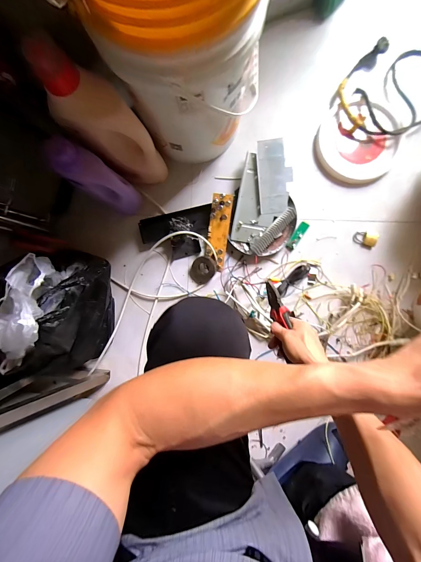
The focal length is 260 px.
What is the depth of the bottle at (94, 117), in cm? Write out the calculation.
Opposite edges: (23, 53), (168, 170)
Real size: about 40.5 cm
Size in pixels = sqrt((168 - 23)^2 + (170 - 53)^2) = 186 px
Distance = focal length * real size / size in pixels = 260 * 40.5 / 186 = 56.6 cm
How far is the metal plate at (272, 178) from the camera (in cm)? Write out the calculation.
Opposite edges: (272, 139), (277, 217)
Real size: about 21.4 cm
Size in pixels = sqrt((277 - 272)^2 + (217 - 139)^2) = 78 px
Distance = focal length * real size / size in pixels = 260 * 21.4 / 78 = 71.3 cm
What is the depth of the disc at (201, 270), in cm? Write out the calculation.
Opposite edges: (202, 255), (202, 284)
Real size: about 8.2 cm
Size in pixels = 284 - 255 = 29 px
Distance = focal length * real size / size in pixels = 260 * 8.2 / 29 = 73.5 cm
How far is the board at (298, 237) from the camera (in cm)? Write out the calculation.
Opposite edges: (306, 222), (288, 249)
Real size: about 9.2 cm
Size in pixels = sqrt((306 - 288)^2 + (249 - 222)^2) = 32 px
Distance = focal length * real size / size in pixels = 260 * 9.2 / 32 = 74.8 cm
